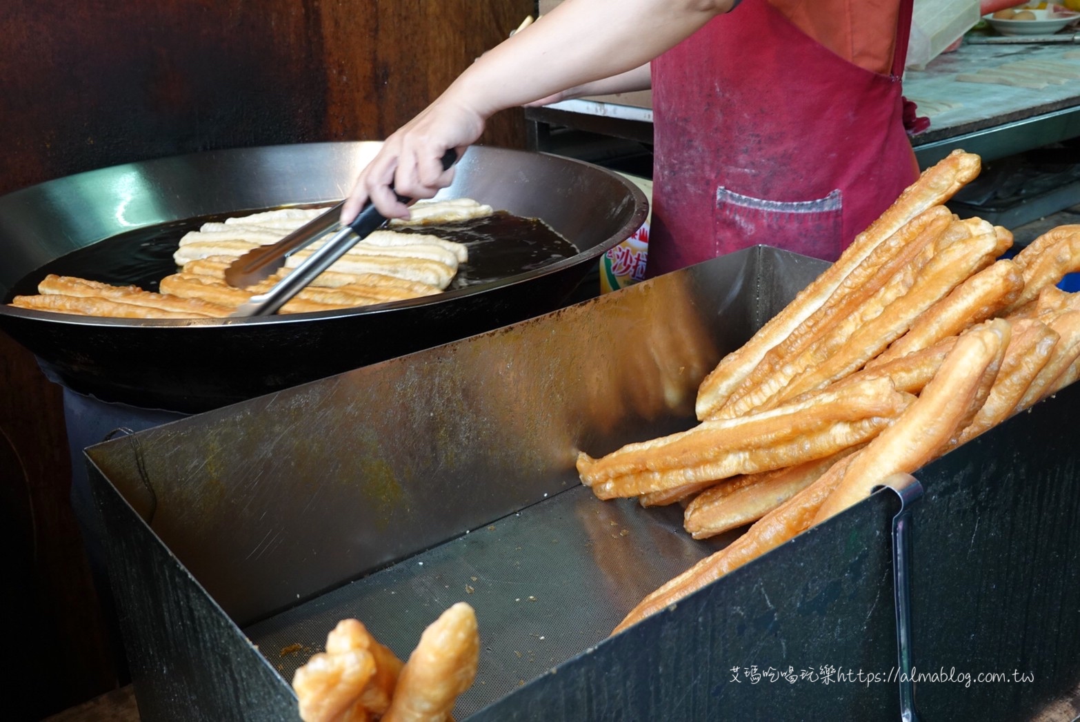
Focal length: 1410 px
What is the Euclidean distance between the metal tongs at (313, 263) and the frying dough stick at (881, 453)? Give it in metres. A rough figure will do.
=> 0.5m
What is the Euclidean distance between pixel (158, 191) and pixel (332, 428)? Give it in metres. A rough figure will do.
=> 0.6m
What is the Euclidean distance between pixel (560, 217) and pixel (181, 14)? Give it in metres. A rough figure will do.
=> 0.5m
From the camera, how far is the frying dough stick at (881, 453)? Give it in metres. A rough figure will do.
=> 0.8m
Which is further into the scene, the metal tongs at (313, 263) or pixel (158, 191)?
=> pixel (158, 191)
